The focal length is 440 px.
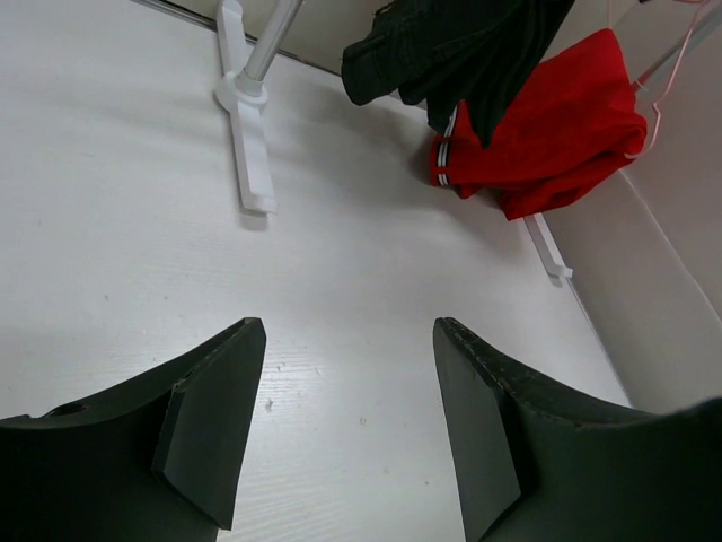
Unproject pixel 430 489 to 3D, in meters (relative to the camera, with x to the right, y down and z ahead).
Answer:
(0.060, 0.193, 0.399)

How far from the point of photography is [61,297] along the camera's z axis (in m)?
0.322

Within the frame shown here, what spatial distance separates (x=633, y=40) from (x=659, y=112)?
130mm

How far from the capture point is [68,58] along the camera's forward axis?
44.2 cm

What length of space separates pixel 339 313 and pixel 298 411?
0.376 feet

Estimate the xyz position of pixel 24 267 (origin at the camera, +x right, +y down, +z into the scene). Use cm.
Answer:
(-24.9, -0.8, 31.9)

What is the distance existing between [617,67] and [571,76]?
58 mm

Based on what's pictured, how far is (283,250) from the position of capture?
0.458 metres

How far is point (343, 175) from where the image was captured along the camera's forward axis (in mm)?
578

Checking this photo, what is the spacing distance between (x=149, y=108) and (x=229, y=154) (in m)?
0.092

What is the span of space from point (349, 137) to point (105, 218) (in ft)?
1.177

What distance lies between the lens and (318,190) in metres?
0.537

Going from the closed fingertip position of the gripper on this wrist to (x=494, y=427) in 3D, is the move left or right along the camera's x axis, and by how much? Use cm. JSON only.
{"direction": "right", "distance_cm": 3.0}

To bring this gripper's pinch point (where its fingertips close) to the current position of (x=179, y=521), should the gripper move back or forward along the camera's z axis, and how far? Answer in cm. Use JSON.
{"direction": "back", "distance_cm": 6.6}

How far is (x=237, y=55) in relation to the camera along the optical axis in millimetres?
559

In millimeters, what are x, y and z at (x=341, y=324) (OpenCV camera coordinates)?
(-23, 48, 447)

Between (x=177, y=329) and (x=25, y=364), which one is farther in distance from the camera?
(x=177, y=329)

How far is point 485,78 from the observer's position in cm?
52.7

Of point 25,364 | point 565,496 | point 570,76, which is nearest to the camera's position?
point 565,496

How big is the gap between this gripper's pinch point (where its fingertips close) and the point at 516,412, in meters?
0.083

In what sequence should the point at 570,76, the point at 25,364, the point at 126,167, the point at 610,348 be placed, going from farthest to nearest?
the point at 610,348 → the point at 570,76 → the point at 126,167 → the point at 25,364

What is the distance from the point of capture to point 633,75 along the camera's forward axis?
69.6cm

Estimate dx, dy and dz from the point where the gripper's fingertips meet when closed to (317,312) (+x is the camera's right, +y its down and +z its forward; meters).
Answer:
(-0.040, 0.018, 0.289)

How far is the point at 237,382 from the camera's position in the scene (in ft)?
0.390

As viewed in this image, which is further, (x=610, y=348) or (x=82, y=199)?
(x=610, y=348)

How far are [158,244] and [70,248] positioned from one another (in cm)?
6.6

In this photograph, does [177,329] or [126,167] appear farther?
[126,167]
